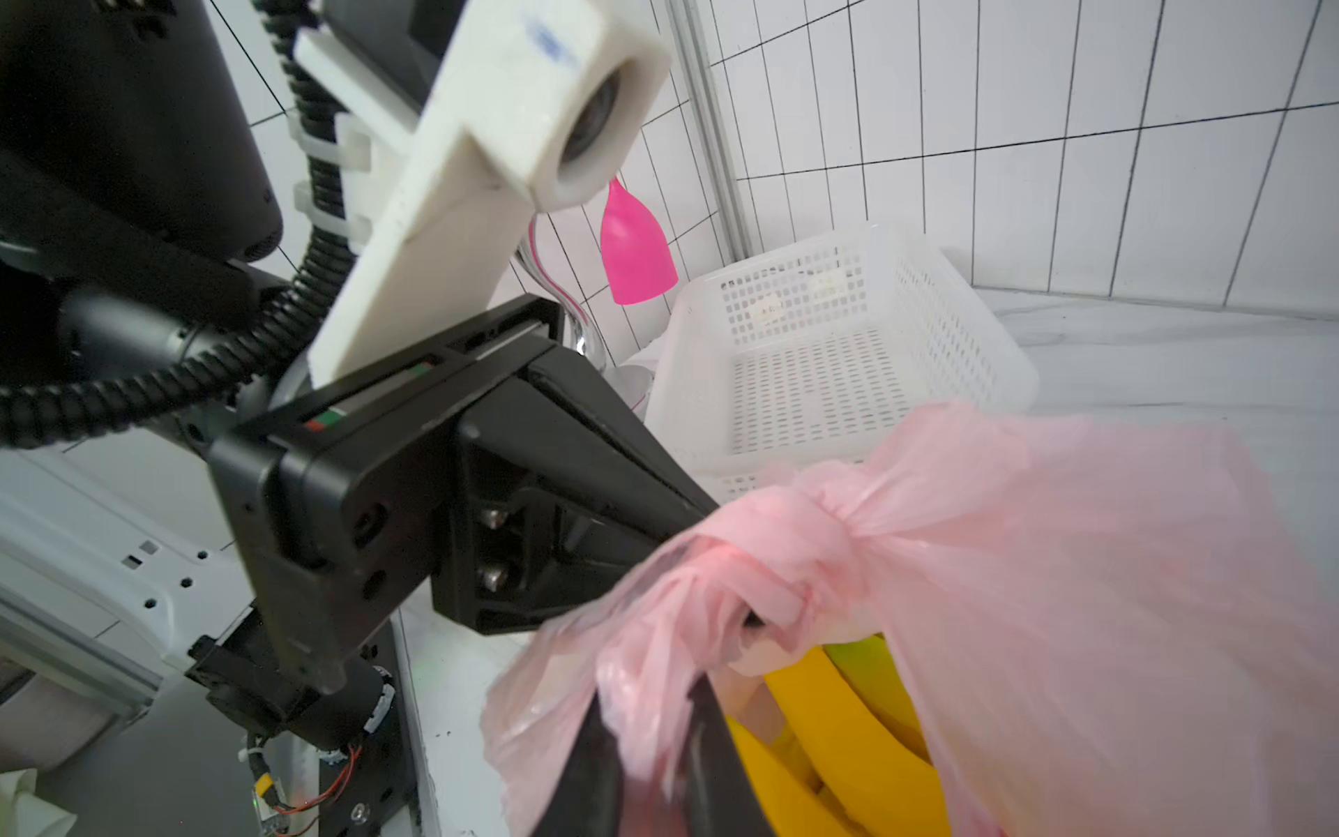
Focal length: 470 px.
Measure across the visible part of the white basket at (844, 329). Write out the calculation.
Physical size ~ 27.2 cm
Opposite edges: (649, 405), (983, 304)
Apparent size = sqrt((983 - 649)**2 + (405 - 304)**2) = 349 px
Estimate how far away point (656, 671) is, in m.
0.072
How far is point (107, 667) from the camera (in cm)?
51.3
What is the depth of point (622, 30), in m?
0.070
